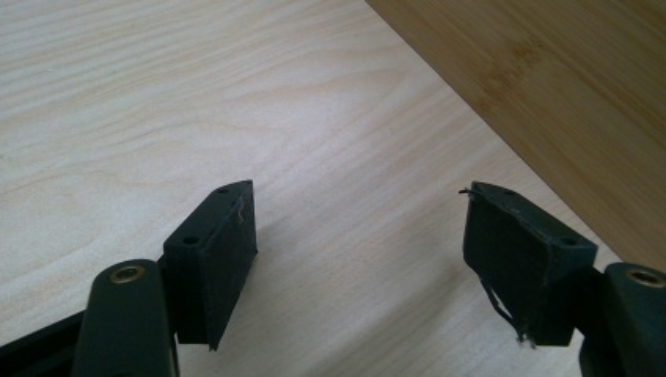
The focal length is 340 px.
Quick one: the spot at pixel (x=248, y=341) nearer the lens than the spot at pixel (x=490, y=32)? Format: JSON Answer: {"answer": true}
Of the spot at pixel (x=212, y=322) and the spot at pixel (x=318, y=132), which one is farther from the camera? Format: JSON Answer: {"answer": "spot at pixel (x=318, y=132)"}
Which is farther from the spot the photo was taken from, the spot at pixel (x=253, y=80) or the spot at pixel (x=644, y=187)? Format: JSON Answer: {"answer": "spot at pixel (x=253, y=80)"}
